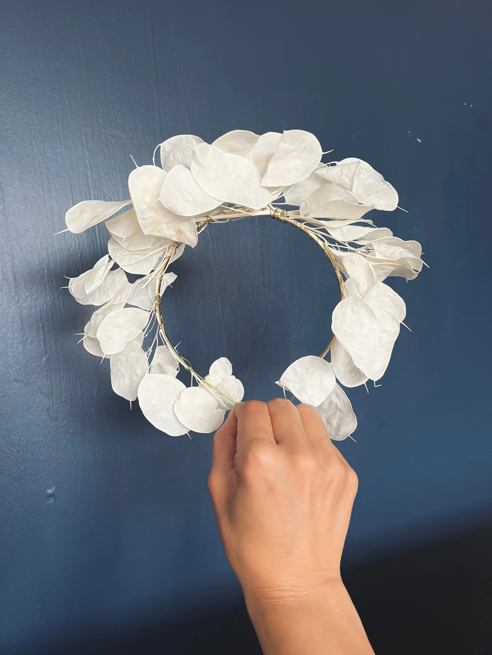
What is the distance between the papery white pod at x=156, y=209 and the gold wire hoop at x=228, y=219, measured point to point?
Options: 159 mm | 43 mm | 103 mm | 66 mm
66 mm
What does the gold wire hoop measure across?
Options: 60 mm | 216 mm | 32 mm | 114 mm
114 mm
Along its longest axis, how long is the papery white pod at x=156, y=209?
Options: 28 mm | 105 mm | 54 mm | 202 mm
54 mm
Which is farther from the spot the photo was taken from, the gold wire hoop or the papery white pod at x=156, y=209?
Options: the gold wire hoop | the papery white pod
the gold wire hoop
